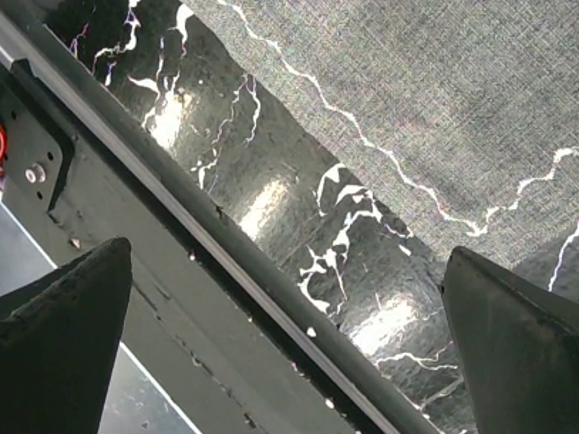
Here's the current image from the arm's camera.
What is the distance between the camera and the spot at (x=467, y=141)?
A) 0.06 m
B) 0.40 m
C) 0.11 m
D) 0.21 m
Answer:
D
What is the distance between the camera and the spot at (x=448, y=174)?
A) 0.15 m
B) 0.22 m
Answer:
B
What is the distance between the camera and the spot at (x=188, y=54)?
A) 2.08 m
B) 0.53 m
C) 0.27 m
D) 1.05 m
Answer:
C
What is the distance between the camera and the spot at (x=555, y=349)?
A) 0.09 m
B) 0.41 m
C) 0.19 m
D) 0.04 m
Answer:
A
What is the distance between the camera and the spot at (x=505, y=151)?
A) 0.11 m
B) 0.20 m
Answer:
B
What is the distance between the camera and the spot at (x=320, y=355)?
A) 0.65 m
B) 0.31 m
Answer:
B
If I'm looking through this camera, how far away is the spot at (x=195, y=138)?
A) 0.08 m
B) 0.15 m
C) 0.56 m
D) 0.29 m
Answer:
D
How far off is the spot at (x=448, y=174) from the spot at (x=188, y=54)?
A) 0.05 m
B) 0.24 m
C) 0.14 m
D) 0.08 m
Answer:
C
